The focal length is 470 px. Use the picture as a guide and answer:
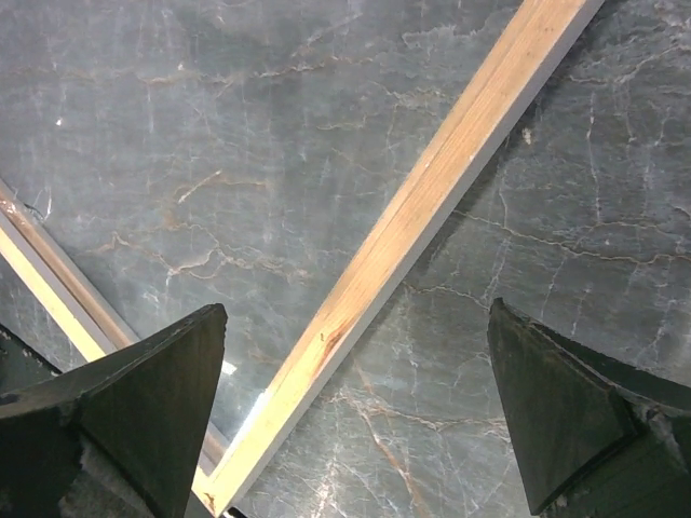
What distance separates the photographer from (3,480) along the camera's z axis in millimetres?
58

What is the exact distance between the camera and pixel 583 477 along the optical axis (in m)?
0.083

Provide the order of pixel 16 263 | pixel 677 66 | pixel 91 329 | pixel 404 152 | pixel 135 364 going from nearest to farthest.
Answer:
pixel 135 364, pixel 677 66, pixel 404 152, pixel 91 329, pixel 16 263

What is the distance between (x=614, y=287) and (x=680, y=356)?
0.095 feet

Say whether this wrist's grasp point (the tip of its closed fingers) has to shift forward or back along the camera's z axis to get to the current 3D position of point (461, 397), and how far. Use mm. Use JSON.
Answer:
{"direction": "forward", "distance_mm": 32}

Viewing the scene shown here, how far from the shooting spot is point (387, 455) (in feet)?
0.661

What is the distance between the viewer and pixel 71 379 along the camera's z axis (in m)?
0.088

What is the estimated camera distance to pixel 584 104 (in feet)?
0.487

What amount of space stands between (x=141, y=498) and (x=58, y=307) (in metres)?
0.220

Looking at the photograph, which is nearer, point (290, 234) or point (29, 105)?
point (290, 234)

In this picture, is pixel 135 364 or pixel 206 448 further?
pixel 206 448

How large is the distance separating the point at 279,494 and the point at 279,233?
0.433 feet

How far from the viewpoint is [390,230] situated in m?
0.177

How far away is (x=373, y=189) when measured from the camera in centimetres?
18.9

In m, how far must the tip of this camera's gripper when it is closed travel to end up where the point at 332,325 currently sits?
0.054

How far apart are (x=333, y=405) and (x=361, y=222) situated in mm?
84

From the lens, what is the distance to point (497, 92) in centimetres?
15.3

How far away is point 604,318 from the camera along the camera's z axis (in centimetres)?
15.4

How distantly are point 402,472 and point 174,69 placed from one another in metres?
0.218

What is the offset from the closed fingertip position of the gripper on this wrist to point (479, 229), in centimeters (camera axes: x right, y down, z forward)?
(4.6, -2.8, 2.1)

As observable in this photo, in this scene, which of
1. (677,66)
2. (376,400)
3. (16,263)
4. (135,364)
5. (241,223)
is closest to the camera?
(135,364)

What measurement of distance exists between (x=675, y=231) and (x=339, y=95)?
0.130 metres

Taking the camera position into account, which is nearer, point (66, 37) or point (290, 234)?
point (290, 234)

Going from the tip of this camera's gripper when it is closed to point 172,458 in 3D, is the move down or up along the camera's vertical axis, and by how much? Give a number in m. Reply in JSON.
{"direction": "down", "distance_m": 0.028}

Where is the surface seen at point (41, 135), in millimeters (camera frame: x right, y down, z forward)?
(-188, -77, 293)

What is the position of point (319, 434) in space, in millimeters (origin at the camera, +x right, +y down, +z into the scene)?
(-12, 82, 218)

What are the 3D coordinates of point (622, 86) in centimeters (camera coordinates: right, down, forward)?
(8.7, -5.4, 14.3)
